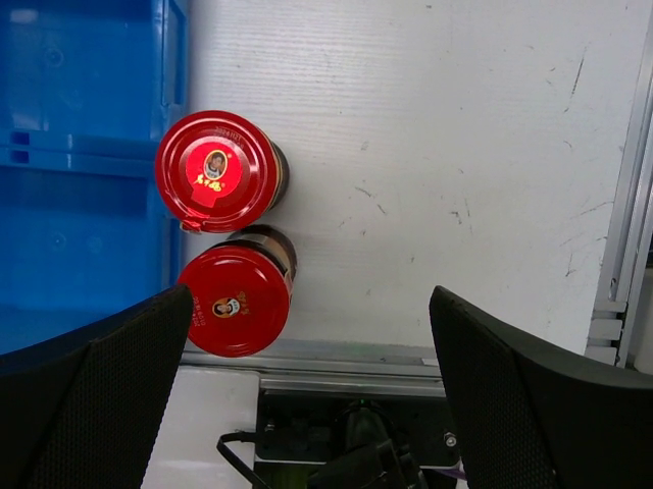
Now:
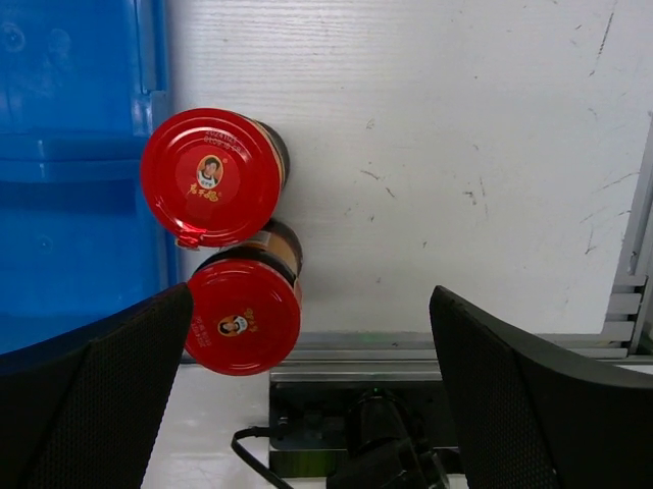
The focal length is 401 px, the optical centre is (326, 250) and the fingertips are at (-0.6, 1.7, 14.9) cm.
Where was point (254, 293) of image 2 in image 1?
[248, 279]
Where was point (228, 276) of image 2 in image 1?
[224, 260]
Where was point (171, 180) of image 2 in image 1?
[181, 170]
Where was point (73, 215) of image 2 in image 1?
[88, 215]
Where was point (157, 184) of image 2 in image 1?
[168, 173]
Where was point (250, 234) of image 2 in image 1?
[247, 225]
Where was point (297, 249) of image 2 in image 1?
[292, 254]
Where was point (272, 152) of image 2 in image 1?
[272, 153]
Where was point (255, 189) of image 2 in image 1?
[255, 183]
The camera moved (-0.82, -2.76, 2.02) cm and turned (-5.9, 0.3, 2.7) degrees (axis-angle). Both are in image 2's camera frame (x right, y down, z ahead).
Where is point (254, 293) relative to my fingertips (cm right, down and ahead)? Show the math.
Same point in image 1: (248, 279)
Lens distortion: small
Without the rotation = (248, 279) rotated by (5.9, -0.3, -2.7) degrees = (247, 241)
Shift in y = 241 - 293 = -52 px
Pixels from centre = 241 - 250 = -9 px
Depth = (focal length · move down - pixels from centre · move ahead) / shift = (401 · (-2.76) - (-9) · 2.02) / (-52) = (-1106.76 - (-18.18)) / (-52) = -1088.58 / (-52) = 20.9 cm
Right of the camera = (x - centre x) · depth / focal length = (254 - 326) · 20.9 / 401 = -3.8 cm
Down from the camera = (y - centre y) · depth / focal length = (293 - 250) · 20.9 / 401 = 2.2 cm
Offset = (right, down, depth) - fingertips = (-3.8, 2.2, 20.9) - (-0.6, 1.7, 14.9) = (-3.2, 0.5, 6.0) cm
Would closing now pinch that exact spot? no
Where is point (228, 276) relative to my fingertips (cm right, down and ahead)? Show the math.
Same point in image 1: (224, 260)
Lens distortion: small
Without the rotation = (224, 260) rotated by (5.9, -0.3, -2.7) degrees = (221, 224)
Shift in y = 224 - 276 = -52 px
Pixels from centre = 224 - 250 = -26 px
Depth = (focal length · move down - pixels from centre · move ahead) / shift = (401 · (-2.76) - (-26) · 2.02) / (-52) = (-1106.76 - (-52.52)) / (-52) = -1054.24 / (-52) = 20.3 cm
Right of the camera = (x - centre x) · depth / focal length = (228 - 326) · 20.3 / 401 = -5.0 cm
Down from the camera = (y - centre y) · depth / focal length = (276 - 250) · 20.3 / 401 = 1.3 cm
Offset = (right, down, depth) - fingertips = (-5.0, 1.3, 20.3) - (-0.6, 1.7, 14.9) = (-4.4, -0.4, 5.4) cm
Would closing now pinch that exact spot? no
